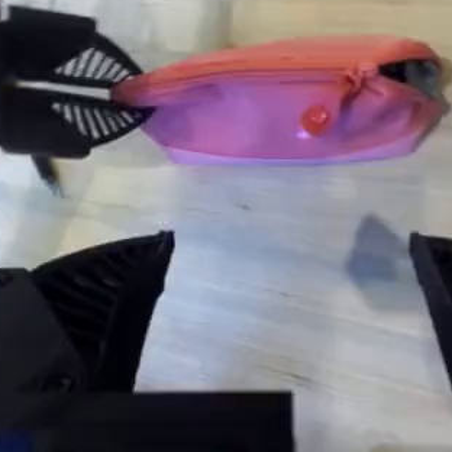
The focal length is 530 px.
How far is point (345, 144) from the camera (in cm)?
34.7
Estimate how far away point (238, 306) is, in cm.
43.0
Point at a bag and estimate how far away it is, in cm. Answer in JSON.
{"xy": [306, 100], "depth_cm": 32.1}
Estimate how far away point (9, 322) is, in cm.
12.5
